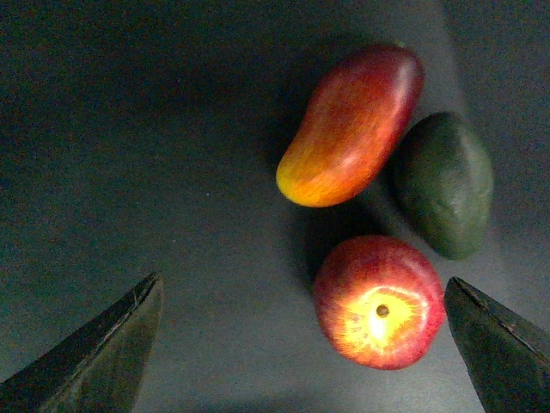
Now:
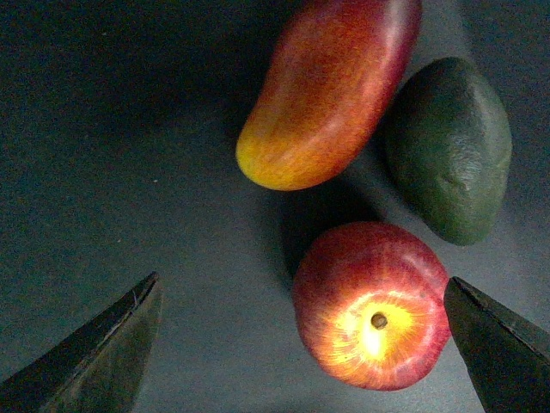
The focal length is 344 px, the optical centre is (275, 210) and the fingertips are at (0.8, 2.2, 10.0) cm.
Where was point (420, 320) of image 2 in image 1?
[415, 311]
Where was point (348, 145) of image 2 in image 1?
[363, 174]
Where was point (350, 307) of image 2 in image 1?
[361, 296]
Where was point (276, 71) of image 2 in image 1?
[311, 116]
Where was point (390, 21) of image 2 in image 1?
[399, 84]
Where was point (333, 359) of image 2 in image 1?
[345, 337]
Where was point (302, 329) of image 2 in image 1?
[321, 314]
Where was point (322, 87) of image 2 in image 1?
[346, 129]
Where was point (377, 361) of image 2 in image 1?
[380, 343]
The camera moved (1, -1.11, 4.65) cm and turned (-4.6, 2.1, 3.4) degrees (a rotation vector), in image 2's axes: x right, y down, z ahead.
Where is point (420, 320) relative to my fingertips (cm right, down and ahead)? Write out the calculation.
Match in image 1: (415, 311)
Lens distortion: small
With the camera's turn undone = (415, 311) rotated by (4.6, -2.1, -3.4) degrees = (403, 273)
Shift in y = 273 - 320 = -47 px
Pixels from centre = 273 - 210 = 63 px
Depth = (focal length * move down - pixels from centre * move ahead) / shift = (344 * (-1.11) - 63 * 4.65) / (-47) = (-381.84 - 292.95) / (-47) = -674.79 / (-47) = 14.4 cm
Right of the camera = (x - centre x) * depth / focal length = (420 - 275) * 14.4 / 344 = 6.1 cm
Down from the camera = (y - centre y) * depth / focal length = (320 - 210) * 14.4 / 344 = 4.6 cm
From the fingertips = (right, down, depth) - fingertips = (6.1, 4.6, 14.4) - (0.8, 2.2, 10.0) = (5.3, 2.4, 4.4) cm
Between the fingers? no
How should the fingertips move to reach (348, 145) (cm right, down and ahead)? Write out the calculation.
Match in image 1: (363, 174)
Lens distortion: small
With the camera's turn undone = (363, 174) rotated by (4.6, -2.1, -3.4) degrees = (348, 141)
Shift in y = 141 - 145 = -4 px, too small to triangulate
Depth by eye: about 15.0 cm
Right of the camera = (x - centre x) * depth / focal length = (348 - 275) * 15.0 / 344 = 3.2 cm
Down from the camera = (y - centre y) * depth / focal length = (145 - 210) * 15.0 / 344 = -2.8 cm
From the fingertips = (right, down, depth) - fingertips = (3.2, -2.8, 15.0) - (0.8, 2.2, 10.0) = (2.4, -5.0, 5.0) cm
Between the fingers? no
